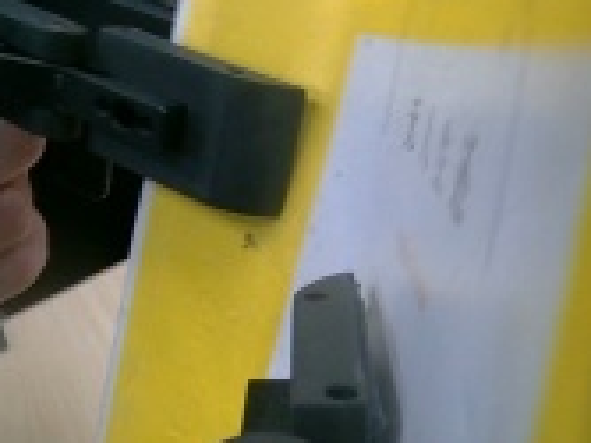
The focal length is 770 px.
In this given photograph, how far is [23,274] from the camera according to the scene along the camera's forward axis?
0.220m

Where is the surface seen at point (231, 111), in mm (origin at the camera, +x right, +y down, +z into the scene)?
(-11, -18, 131)

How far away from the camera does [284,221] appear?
5.70 inches

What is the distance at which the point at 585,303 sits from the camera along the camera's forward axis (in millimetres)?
46

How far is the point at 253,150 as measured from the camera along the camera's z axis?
5.29 inches

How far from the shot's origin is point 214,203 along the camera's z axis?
0.137 meters

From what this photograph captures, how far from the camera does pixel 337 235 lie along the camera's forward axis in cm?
13.3

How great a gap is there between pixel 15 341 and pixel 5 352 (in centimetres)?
1.0

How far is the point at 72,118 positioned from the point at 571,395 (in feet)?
0.392

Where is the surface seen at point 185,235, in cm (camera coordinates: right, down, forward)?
(-2.2, 0.3, 15.7)

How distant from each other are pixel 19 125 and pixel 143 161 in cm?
2.6

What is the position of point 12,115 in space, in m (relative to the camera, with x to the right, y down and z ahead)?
(-0.053, -0.020, 0.148)

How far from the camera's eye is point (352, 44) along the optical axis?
0.139m

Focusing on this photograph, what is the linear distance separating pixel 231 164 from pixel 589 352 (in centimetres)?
9.5

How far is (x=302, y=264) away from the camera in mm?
142

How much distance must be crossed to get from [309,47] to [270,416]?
0.079m

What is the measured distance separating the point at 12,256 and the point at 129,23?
0.249ft

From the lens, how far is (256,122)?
0.435 ft
